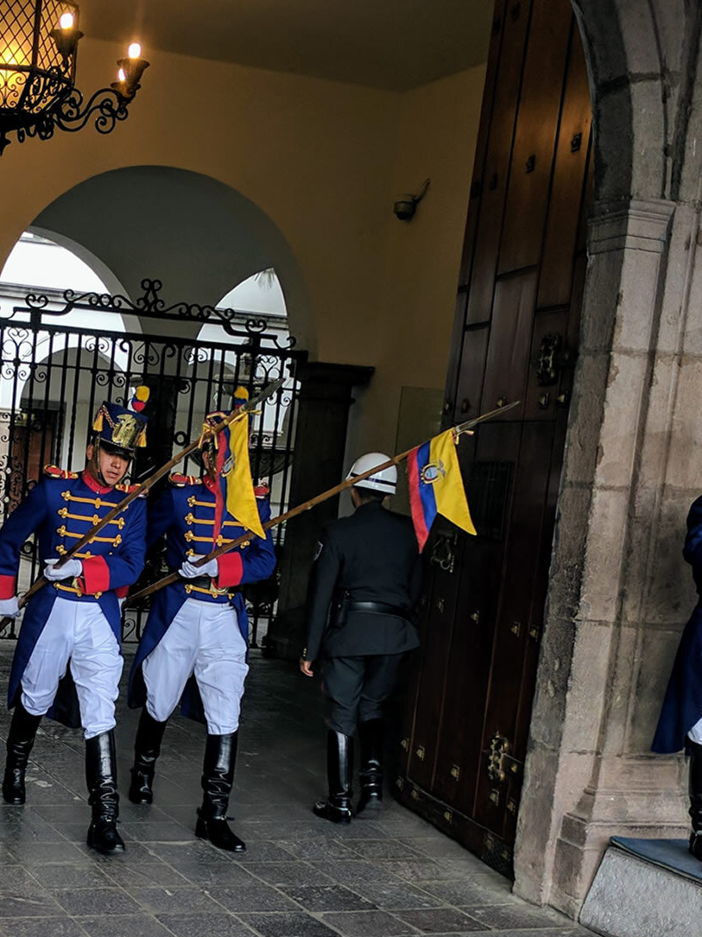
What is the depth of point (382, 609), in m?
5.879
